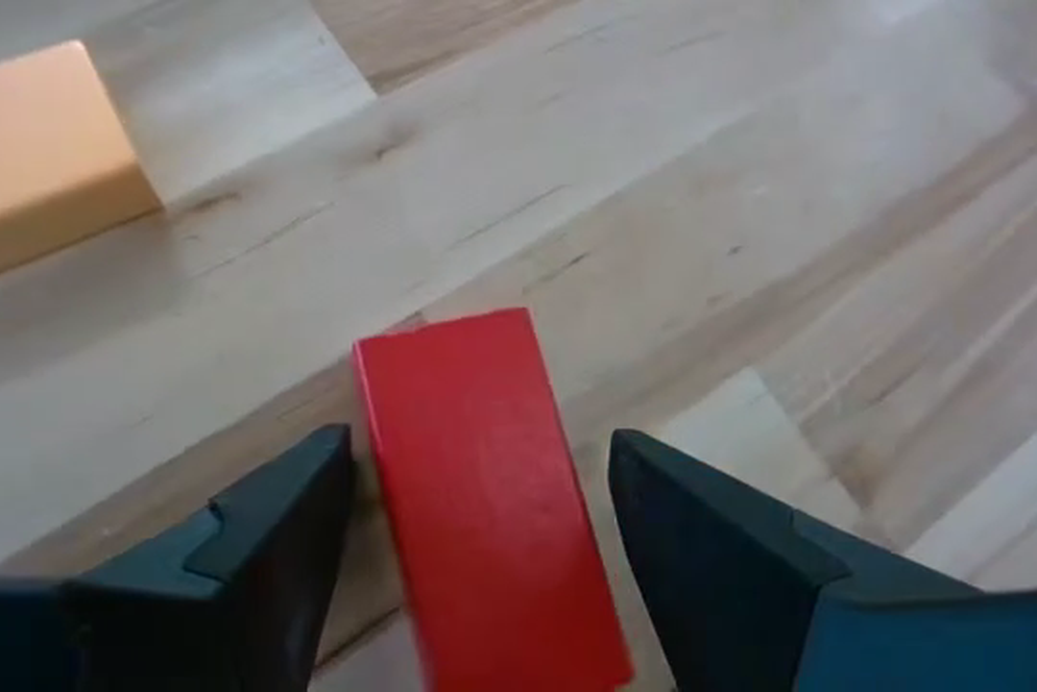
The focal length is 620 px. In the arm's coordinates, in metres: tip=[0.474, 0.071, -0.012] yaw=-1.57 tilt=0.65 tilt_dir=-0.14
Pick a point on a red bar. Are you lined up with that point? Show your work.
Red bar: pixel (486, 502)
Where the gripper would land, going straight down: (491, 460)
Gap right in the picture ≈ -0.004 m
Gap up in the picture ≈ -0.008 m
Picture right, in the arm's axes = (cos(yaw), sin(yaw)) = (cos(-1.57), sin(-1.57)) = (0.001, -1.000)
Picture up, in the arm's axes = (-sin(yaw), cos(yaw)) = (1.000, 0.001)
Move = gap right * picture right + gap up * picture up = -0.004 * (0.001, -1.000) + (-0.008) * (1.000, 0.001) = (-0.008, 0.004) m
New position = tip + move = (0.474, 0.071) + (-0.008, 0.004) = (0.466, 0.075) m
Distance to move = sqrt((-0.008)^2 + 0.004^2) = 0.009 m
Lined up (within 0.02 m)? 0.009 < 0.02, so yes
